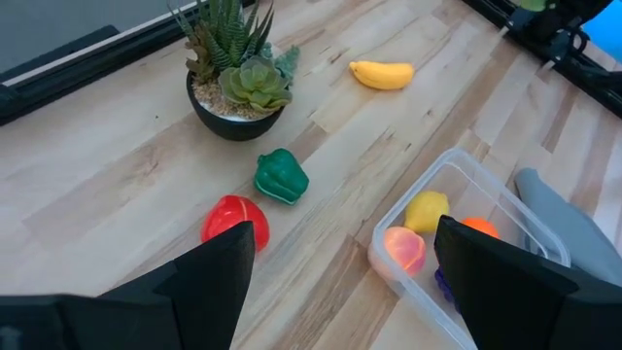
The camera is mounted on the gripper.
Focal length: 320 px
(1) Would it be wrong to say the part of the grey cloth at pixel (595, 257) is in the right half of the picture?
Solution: no
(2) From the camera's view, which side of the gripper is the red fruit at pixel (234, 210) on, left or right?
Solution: left
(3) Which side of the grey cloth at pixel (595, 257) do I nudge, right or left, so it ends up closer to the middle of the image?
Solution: right
